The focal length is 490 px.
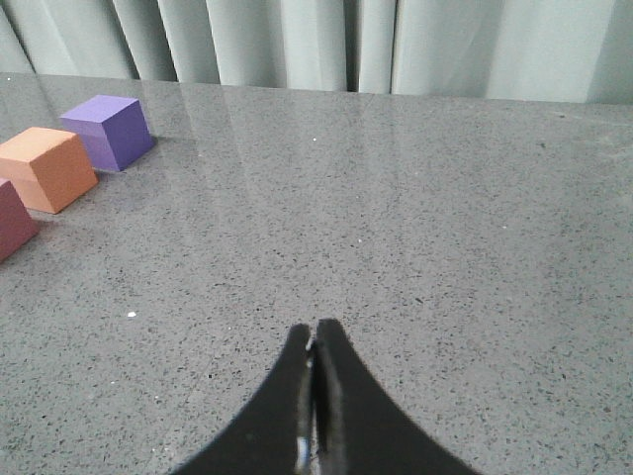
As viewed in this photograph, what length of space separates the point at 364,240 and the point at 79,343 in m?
0.228

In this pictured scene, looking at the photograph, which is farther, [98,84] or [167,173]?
[98,84]

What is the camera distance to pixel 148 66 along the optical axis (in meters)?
0.764

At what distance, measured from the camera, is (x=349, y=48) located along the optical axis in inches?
25.27

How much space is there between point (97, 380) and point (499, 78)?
1.812 feet

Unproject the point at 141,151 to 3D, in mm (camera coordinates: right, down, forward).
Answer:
(-196, -85, 559)

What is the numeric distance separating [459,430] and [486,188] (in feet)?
0.808

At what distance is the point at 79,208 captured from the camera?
484 millimetres

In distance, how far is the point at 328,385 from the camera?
86 millimetres

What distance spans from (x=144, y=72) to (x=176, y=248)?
0.458 meters

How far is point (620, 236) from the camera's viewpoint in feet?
1.270

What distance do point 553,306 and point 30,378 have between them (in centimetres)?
35.7

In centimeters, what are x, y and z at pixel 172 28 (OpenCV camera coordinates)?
(-20.4, -28.7, 71.2)

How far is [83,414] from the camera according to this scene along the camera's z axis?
0.303 m

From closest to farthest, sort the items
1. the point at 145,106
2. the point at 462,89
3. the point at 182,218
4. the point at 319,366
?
the point at 319,366 → the point at 182,218 → the point at 462,89 → the point at 145,106

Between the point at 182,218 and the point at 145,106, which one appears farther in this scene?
the point at 145,106

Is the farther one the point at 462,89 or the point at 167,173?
the point at 462,89

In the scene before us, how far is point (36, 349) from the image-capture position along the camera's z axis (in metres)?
0.347

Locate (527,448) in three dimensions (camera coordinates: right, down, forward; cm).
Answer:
(11.4, 11.9, 26.2)

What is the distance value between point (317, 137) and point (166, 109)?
9.05 inches

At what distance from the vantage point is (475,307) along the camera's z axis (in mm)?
342

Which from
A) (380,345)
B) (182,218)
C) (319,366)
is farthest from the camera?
(182,218)

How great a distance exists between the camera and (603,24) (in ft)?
1.693
